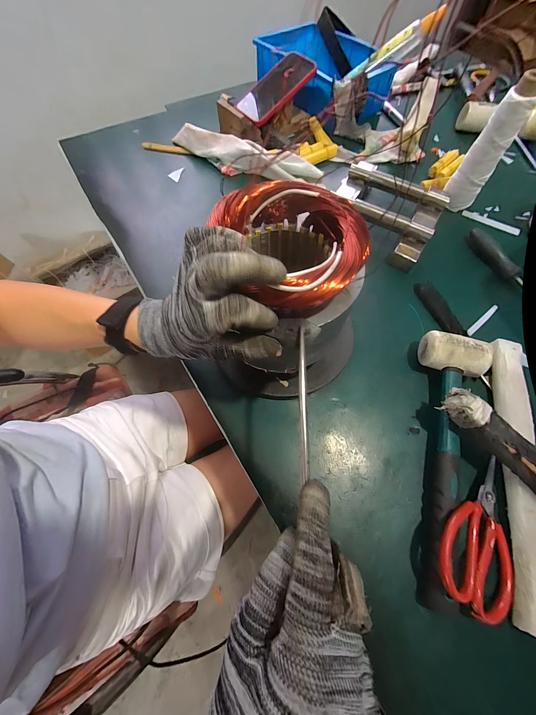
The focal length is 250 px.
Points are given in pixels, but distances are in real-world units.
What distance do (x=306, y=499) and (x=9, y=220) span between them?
1.34 m

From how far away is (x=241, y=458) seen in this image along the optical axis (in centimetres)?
30.2

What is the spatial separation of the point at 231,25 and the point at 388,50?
37.20 inches

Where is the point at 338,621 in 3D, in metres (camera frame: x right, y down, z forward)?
(0.035, 0.131, 0.126)

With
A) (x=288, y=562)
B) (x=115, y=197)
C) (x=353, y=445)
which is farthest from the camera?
(x=115, y=197)

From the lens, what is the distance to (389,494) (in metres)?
0.28

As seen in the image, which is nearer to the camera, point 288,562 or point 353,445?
point 288,562

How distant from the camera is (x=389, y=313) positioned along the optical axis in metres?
0.39

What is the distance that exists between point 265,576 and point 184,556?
1.039ft

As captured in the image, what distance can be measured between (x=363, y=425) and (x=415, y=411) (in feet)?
0.23

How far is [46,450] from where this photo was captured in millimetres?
306

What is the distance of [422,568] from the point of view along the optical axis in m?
0.25

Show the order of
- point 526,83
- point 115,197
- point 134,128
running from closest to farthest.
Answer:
point 526,83, point 115,197, point 134,128

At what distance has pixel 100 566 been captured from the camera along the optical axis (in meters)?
0.30

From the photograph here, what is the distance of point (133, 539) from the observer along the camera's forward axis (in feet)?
1.19

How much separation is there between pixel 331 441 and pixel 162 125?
2.396 feet

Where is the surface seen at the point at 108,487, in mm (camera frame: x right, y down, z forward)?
(-217, 177, 346)

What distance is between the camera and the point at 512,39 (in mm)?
1030

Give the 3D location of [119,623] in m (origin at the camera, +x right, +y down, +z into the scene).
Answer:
(-0.197, 0.352, 0.336)

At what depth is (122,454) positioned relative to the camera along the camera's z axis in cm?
42.3

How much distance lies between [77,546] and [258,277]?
34.7cm

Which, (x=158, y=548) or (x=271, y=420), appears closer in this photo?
(x=271, y=420)

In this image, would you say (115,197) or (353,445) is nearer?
(353,445)
